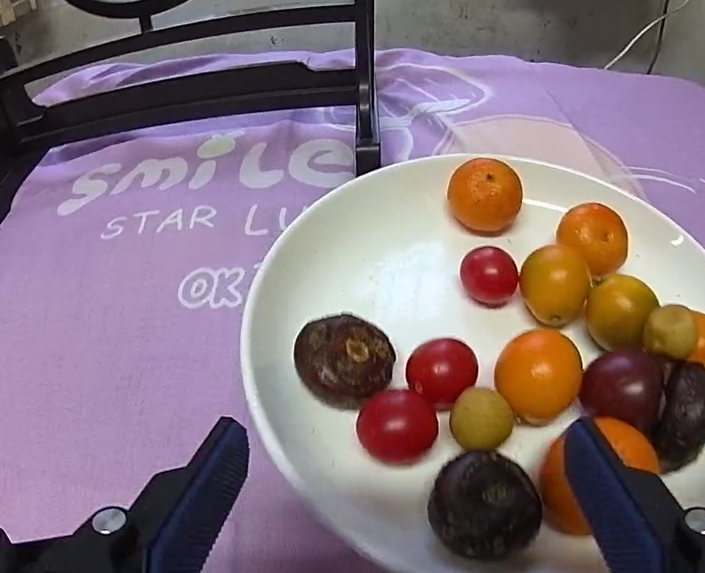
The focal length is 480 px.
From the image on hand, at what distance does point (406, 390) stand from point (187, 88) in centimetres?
31.0

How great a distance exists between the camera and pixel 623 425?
5.83 inches

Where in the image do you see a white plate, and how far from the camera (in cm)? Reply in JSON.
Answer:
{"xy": [273, 288], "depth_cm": 22.2}

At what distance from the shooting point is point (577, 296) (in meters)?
0.208

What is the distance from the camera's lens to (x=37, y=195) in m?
0.356

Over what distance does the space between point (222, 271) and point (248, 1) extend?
81.7 centimetres

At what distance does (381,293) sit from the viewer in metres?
0.248

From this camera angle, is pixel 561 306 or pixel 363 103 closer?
pixel 561 306

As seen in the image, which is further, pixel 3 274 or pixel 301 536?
pixel 3 274

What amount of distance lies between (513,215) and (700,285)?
0.392 feet

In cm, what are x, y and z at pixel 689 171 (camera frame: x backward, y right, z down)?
(-30.8, 26.9, -9.7)

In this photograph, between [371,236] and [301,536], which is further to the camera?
[371,236]

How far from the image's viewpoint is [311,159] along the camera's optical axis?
1.122 feet

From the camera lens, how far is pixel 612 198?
262mm

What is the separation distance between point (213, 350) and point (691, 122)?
18.15 inches

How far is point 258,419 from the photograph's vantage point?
16.8cm

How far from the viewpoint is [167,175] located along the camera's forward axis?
1.113 ft

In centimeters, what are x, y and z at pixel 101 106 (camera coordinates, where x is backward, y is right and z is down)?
(-35.6, -22.3, -15.7)
